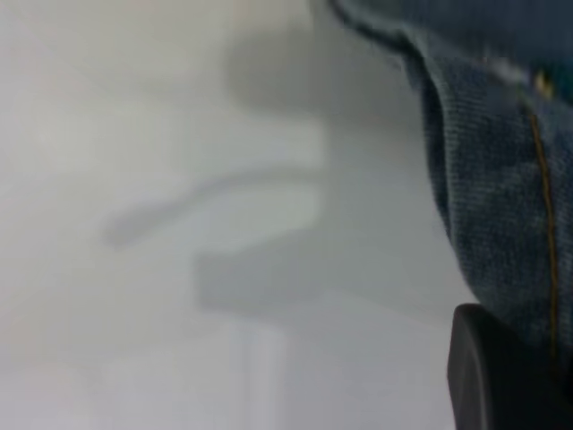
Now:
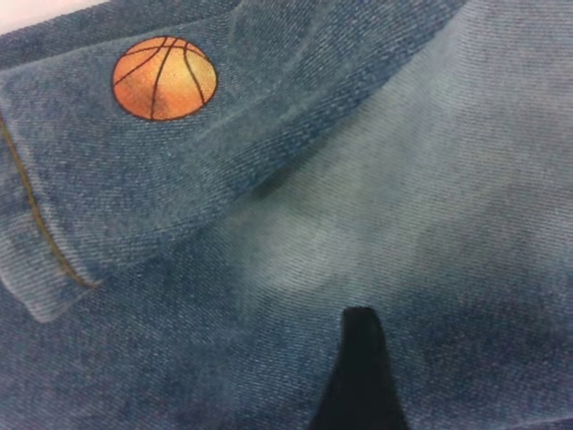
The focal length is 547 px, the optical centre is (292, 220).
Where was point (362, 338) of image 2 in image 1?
on the gripper
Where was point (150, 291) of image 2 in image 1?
out of view
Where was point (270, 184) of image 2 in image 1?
out of view
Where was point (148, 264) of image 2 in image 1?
out of view
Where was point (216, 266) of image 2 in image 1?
out of view
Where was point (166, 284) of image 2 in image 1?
out of view
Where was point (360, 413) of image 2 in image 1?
on the gripper
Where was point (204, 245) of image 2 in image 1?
out of view
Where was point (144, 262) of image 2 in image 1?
out of view
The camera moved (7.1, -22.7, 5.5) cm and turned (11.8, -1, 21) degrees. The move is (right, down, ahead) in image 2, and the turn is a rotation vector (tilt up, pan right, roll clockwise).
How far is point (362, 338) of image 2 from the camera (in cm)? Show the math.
Match in image 1: it moves with the camera, so can't triangulate
Depth: about 10.9 cm
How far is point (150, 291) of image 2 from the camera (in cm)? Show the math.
Match in image 1: out of view, so can't triangulate
Depth: about 15.8 cm
